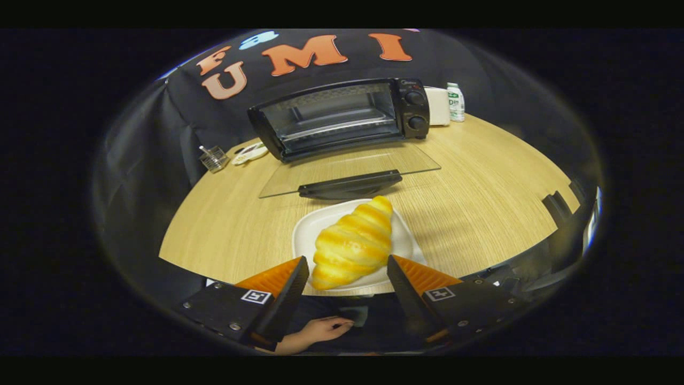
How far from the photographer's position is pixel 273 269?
118mm

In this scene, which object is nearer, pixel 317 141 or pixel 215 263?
pixel 215 263

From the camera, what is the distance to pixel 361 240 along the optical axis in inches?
6.19

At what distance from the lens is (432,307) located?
0.200 feet

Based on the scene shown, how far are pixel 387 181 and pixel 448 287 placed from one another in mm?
180

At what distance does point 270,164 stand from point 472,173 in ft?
1.583

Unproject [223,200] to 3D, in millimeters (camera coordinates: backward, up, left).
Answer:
(-366, -3, 310)

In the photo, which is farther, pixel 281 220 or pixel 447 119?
pixel 447 119

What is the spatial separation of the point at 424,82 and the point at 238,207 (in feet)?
3.295

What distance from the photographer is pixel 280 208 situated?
11.49 inches

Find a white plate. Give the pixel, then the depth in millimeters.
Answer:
(310,229), 236 millimeters

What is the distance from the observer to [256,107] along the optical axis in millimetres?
268

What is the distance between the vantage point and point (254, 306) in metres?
0.061

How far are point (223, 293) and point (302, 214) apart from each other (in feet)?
0.680

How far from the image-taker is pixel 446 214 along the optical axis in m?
0.204

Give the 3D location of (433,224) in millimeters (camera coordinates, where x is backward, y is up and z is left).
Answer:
(-199, -36, -110)

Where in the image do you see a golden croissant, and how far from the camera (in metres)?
(353, 244), 0.153 metres

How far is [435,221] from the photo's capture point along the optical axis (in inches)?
7.92

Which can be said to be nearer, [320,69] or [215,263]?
[215,263]

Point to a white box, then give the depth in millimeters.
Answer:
(438, 105), 361 millimeters

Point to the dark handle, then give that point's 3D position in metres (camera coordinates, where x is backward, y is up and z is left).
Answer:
[349,185], at (-0.237, 0.023, -0.006)

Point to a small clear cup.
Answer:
(213, 158)

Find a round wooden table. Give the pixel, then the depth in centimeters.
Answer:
[481,187], 21.8 centimeters
